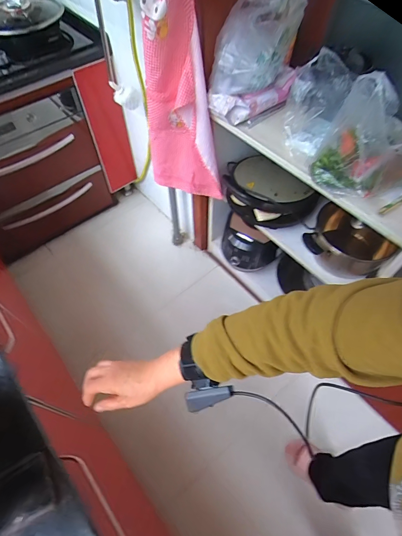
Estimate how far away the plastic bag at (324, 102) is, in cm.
82.1
